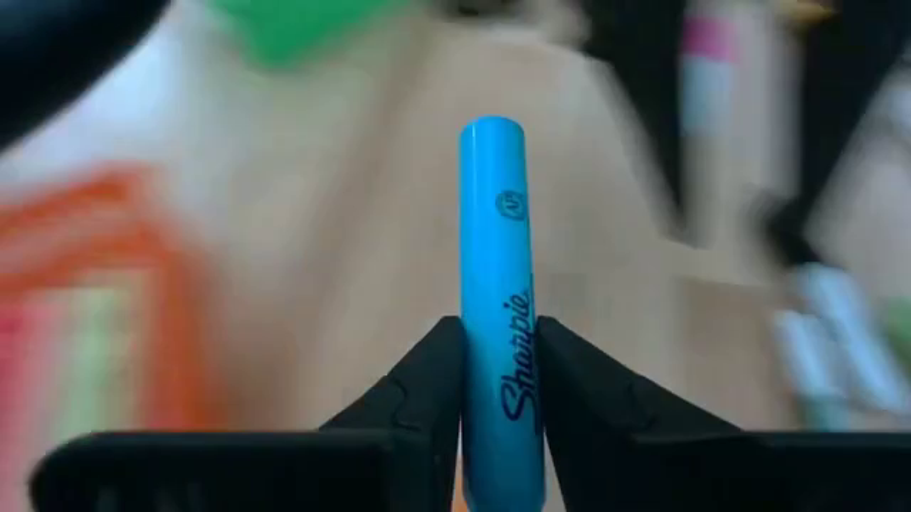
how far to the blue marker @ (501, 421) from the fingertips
2.6 cm
